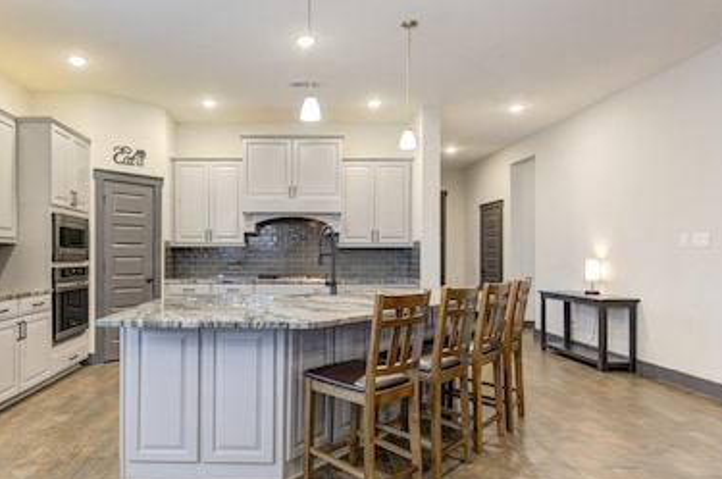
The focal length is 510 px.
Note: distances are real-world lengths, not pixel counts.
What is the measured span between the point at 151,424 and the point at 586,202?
5.62 m

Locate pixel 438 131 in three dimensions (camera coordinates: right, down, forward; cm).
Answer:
(81, -122, 612)

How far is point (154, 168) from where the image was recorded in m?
5.63

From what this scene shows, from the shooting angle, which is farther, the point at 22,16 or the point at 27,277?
the point at 27,277

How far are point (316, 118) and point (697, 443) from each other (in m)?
3.12

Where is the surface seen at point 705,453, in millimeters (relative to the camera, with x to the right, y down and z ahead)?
(1971, 1264, 3398)

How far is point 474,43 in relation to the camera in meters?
4.35

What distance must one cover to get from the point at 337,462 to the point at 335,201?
417 centimetres

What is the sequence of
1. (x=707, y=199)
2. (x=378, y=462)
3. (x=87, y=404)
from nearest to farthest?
(x=378, y=462), (x=87, y=404), (x=707, y=199)

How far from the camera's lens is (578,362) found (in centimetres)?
597

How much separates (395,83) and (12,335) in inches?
162

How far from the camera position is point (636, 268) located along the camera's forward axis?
566 centimetres

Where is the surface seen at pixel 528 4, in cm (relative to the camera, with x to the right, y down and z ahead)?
(106, -156, 372)

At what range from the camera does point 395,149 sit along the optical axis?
22.0ft

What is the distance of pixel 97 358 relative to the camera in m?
4.88

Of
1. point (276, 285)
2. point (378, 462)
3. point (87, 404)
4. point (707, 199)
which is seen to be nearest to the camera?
point (378, 462)

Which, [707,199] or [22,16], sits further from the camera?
[707,199]

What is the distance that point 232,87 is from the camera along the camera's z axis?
202 inches

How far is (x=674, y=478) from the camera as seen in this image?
2998 mm

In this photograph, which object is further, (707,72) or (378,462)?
(707,72)

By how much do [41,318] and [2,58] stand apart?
7.58 feet

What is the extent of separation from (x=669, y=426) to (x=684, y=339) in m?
1.40

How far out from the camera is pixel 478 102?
609cm
